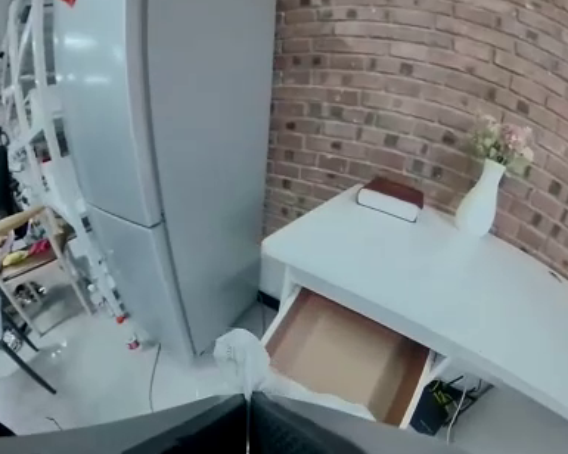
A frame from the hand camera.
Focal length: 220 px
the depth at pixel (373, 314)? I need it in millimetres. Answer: 316
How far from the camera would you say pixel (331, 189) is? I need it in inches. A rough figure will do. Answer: 38
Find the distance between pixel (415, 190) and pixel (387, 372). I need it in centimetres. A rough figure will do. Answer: 56
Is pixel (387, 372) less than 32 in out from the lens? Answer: yes
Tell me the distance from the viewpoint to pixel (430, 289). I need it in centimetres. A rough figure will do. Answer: 34
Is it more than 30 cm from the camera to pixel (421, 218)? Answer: yes
